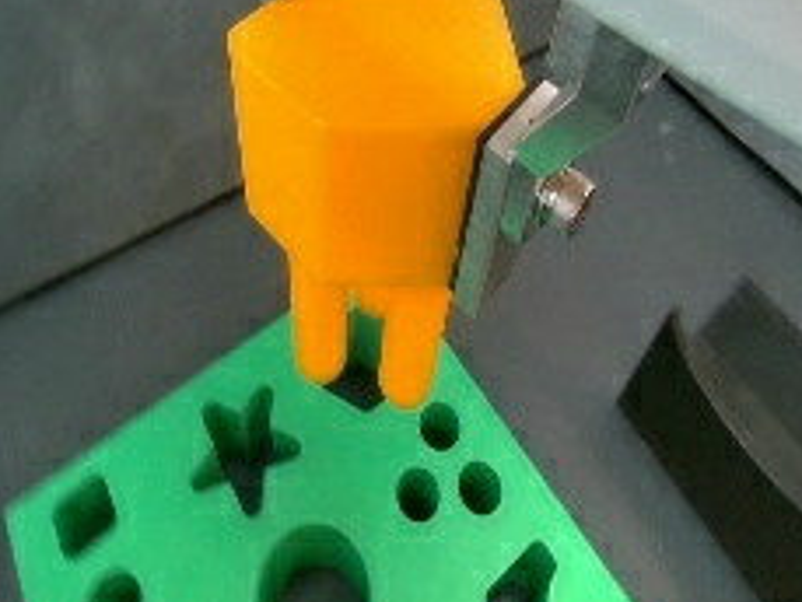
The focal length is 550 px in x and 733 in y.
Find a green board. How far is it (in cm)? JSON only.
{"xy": [159, 561], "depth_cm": 25.9}
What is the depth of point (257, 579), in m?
0.256
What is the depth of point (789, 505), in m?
0.267
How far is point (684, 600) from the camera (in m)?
0.300
